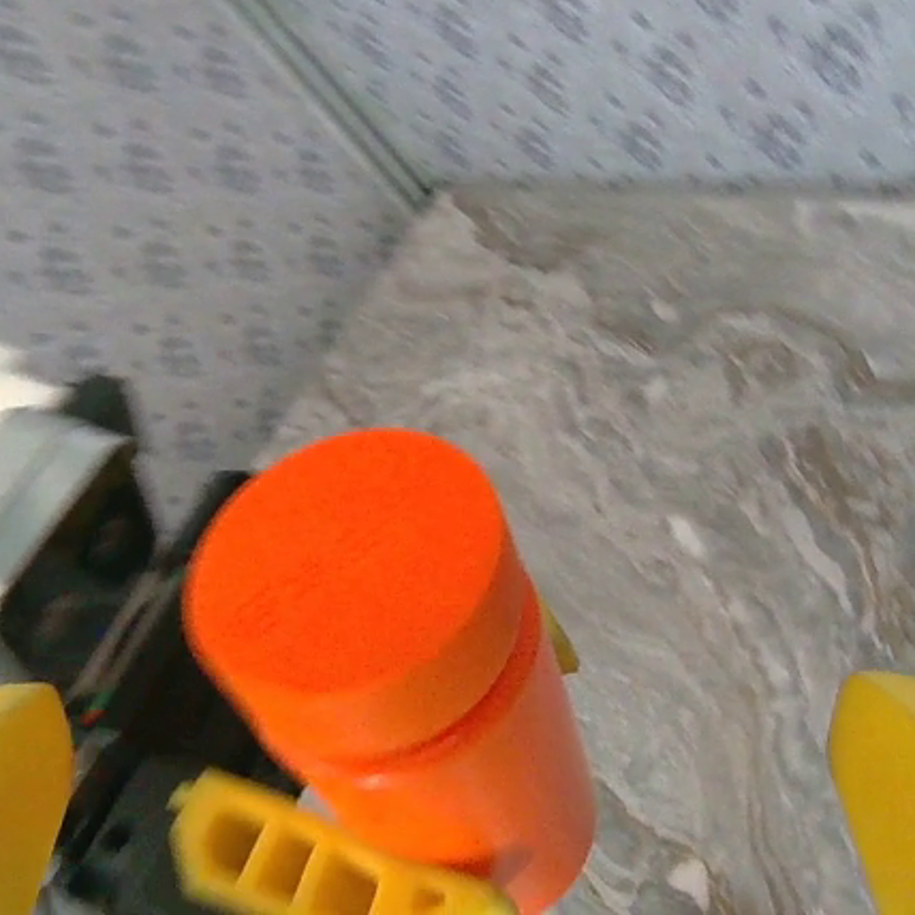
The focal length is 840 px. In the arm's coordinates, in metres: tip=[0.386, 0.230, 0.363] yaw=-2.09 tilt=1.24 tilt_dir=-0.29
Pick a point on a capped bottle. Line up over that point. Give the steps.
Capped bottle: at (394, 636)
Spot straight below the gripper: below the picture
Error right in the picture: about -0.013 m
Error up in the picture: about 0.016 m
Picture right, in the arm's axes = (cos(yaw), sin(yaw)) = (cos(-2.09), sin(-2.09)) = (-0.496, -0.868)
Picture up, in the arm's axes = (-sin(yaw), cos(yaw)) = (0.868, -0.496)
Move = error right * picture right + error up * picture up = -0.013 * (-0.496, -0.868) + 0.016 * (0.868, -0.496) = (0.020, 0.003) m
New position = tip + move = (0.386, 0.230) + (0.020, 0.003) = (0.406, 0.233) m
Distance to move = sqrt(0.020^2 + 0.003^2) = 0.02022 m
Lined up before moving (within 0.02 m)? 0.02022 >= 0.02, so no
